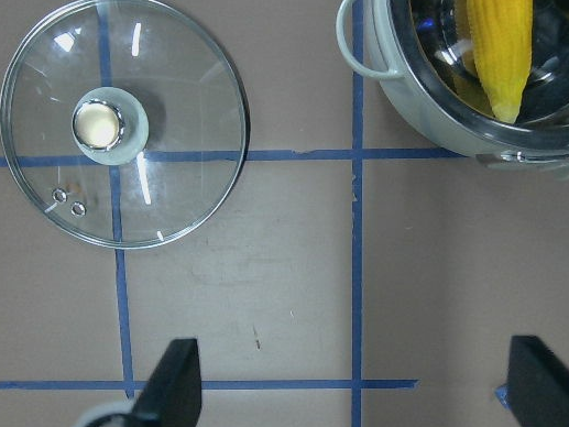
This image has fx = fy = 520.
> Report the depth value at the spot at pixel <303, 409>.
approximately 54.0 centimeters
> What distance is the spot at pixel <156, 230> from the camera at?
approximately 52.6 centimeters
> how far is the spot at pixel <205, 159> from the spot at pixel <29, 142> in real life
approximately 17.3 centimeters
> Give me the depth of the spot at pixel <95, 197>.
approximately 52.6 centimeters
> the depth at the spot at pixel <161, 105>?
approximately 50.8 centimeters
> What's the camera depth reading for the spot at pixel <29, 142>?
approximately 52.2 centimeters
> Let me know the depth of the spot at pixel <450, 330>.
approximately 51.7 centimeters
